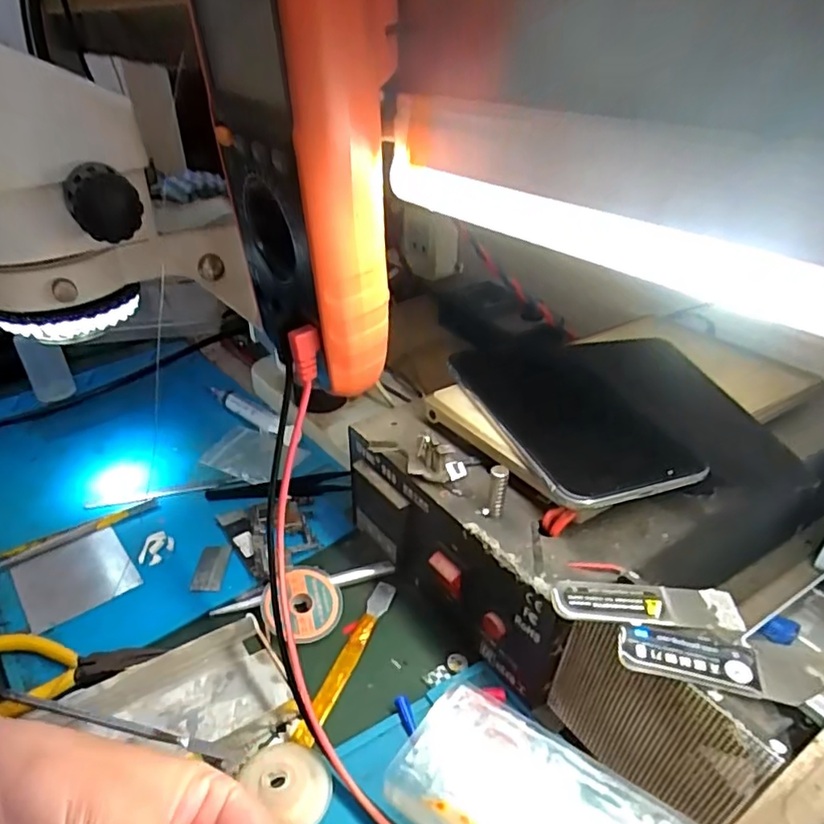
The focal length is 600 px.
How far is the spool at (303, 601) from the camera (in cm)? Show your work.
Edges: (260, 606), (342, 606)
Actual span ≈ 4.7 cm
Span in the image = 342 − 260 = 82 px
Distance = focal length × actual span ÷ span in the image = 600 × 4.7 ÷ 82 = 34.4 cm
